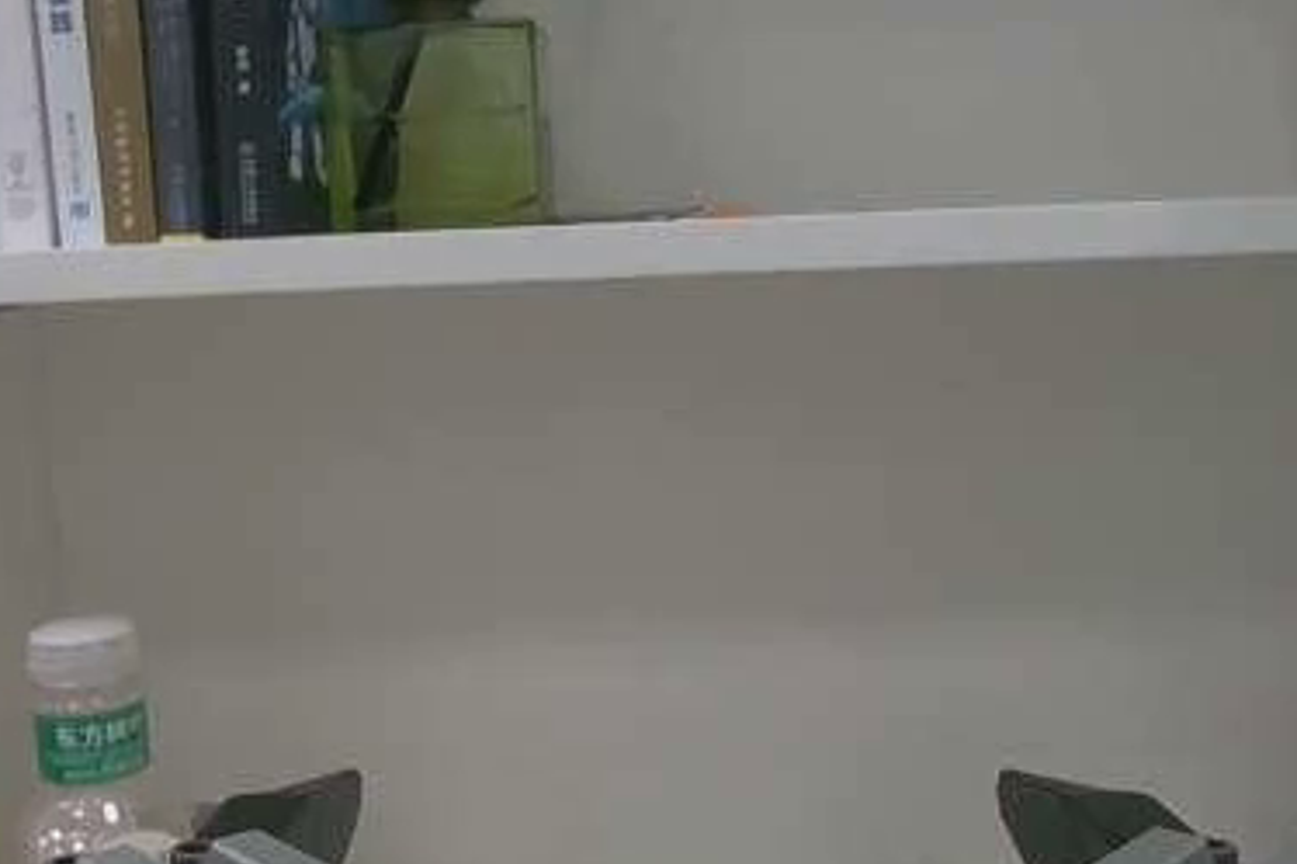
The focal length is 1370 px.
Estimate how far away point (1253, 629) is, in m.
0.71
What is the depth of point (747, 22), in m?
0.68
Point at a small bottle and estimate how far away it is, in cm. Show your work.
Position in the image: (435, 91)
Edges: (328, 96), (540, 85)
Apparent span = sqrt((540 - 328)^2 + (96 - 85)^2) = 212 px
Actual span: about 8.8 cm
Distance from the camera = focal length * actual span / apparent span = 1370 * 8.8 / 212 = 56.9 cm
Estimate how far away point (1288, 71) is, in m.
0.67
